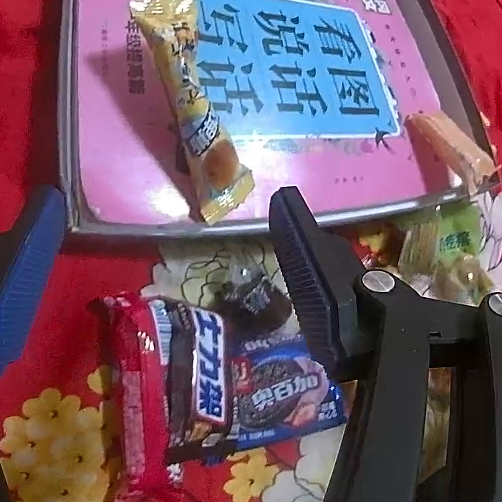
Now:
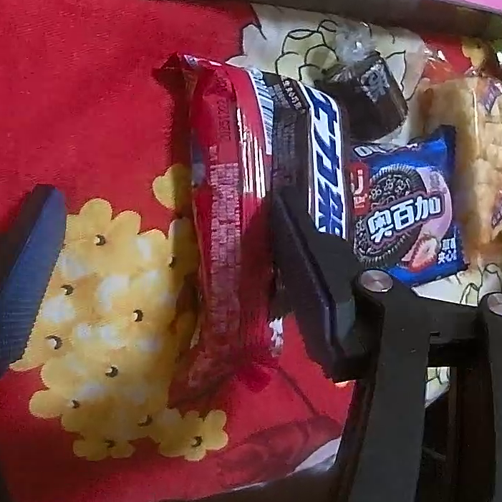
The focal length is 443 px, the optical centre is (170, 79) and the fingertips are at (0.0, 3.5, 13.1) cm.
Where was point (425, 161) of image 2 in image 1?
[302, 351]
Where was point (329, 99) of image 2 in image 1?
[216, 317]
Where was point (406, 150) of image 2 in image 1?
[286, 343]
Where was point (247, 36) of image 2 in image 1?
[156, 271]
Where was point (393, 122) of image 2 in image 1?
[275, 324]
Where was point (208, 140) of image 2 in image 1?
[121, 355]
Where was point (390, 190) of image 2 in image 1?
[270, 374]
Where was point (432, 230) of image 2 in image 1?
[310, 398]
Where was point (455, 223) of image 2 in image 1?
[335, 390]
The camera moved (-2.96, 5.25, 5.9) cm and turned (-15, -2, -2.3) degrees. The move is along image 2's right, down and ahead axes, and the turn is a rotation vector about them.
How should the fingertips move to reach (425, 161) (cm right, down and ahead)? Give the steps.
In image 1: (302, 351)
Lens distortion: too large to triangulate
Depth by eye ≈ 14.5 cm
Right of the camera ≈ 9.6 cm
Down from the camera ≈ 3.1 cm
From the fingertips = (right, down, depth) − fingertips = (9.6, 3.1, 14.5) − (0.0, 3.5, 13.1) = (9.6, -0.4, 1.4) cm
Between the fingers? no
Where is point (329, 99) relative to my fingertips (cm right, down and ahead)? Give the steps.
In image 1: (216, 317)
Lens distortion: significant, but it mostly cancels in the depth
Corrected for the turn = (216, 317) rotated by (15, 2, 2.3) degrees = (220, 186)
Disparity in x = 220 − 329 = -109 px
Pixels from centre = 220 − 170 = 50 px
Depth = (focal length × move right − pixels from centre × move ahead) / disparity = (443 × (-2.96) − 50 × 5.9) / (-109) = (-1311.28 − 295) / (-109) = -1606.28 / (-109) = 14.7 cm
Right of the camera ≈ 5.5 cm
Down from the camera ≈ 0.7 cm
From the fingertips = (right, down, depth) − fingertips = (5.5, 0.7, 14.7) − (0.0, 3.5, 13.1) = (5.5, -2.8, 1.6) cm
Between the fingers? no
